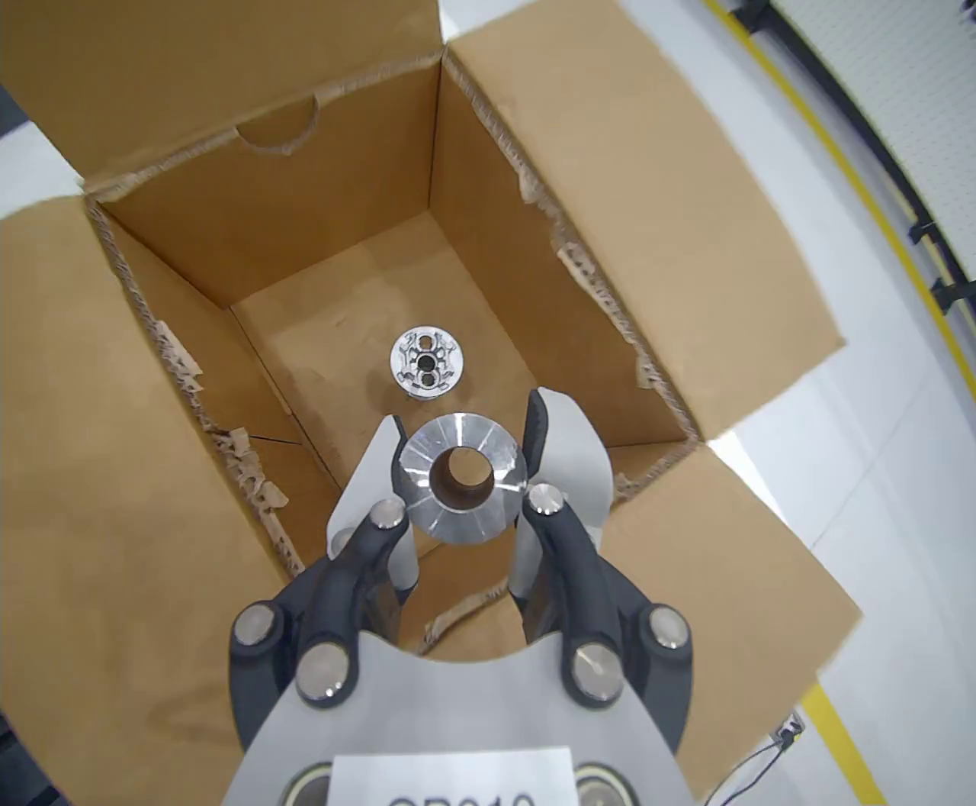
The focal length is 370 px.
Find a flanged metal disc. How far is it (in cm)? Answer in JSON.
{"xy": [442, 474], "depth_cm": 10.6}
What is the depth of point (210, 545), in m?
0.165
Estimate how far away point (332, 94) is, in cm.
21.2
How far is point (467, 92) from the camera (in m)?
0.228
